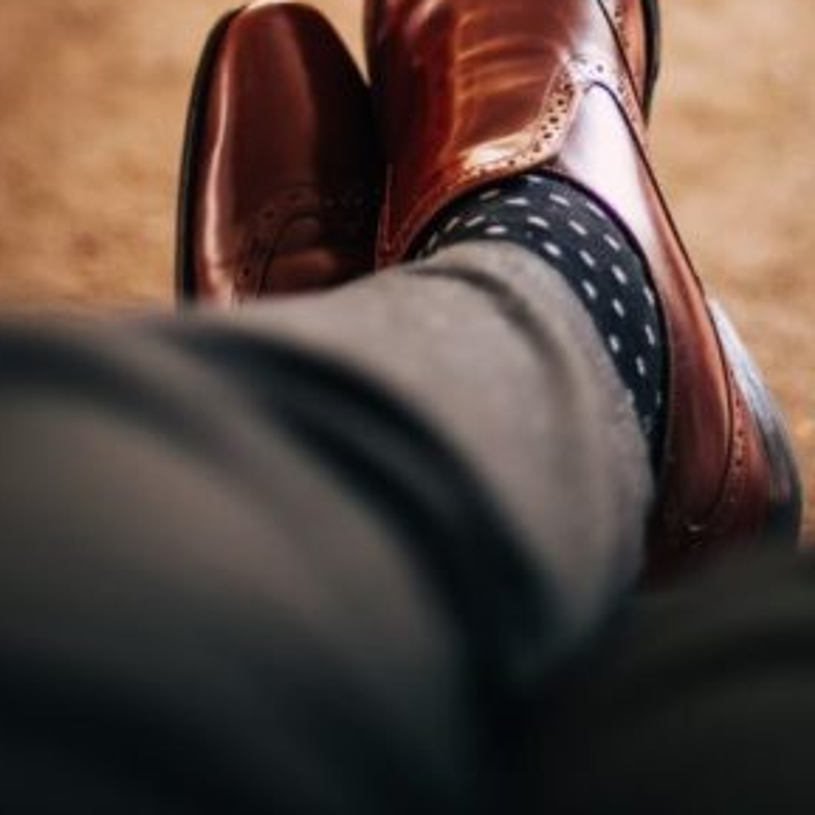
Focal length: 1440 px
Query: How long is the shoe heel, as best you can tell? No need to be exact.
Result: 0.07 m.
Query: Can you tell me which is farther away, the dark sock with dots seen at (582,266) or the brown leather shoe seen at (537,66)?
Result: The brown leather shoe.
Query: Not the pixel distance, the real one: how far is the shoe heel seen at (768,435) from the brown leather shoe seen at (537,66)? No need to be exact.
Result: 0.14 m.
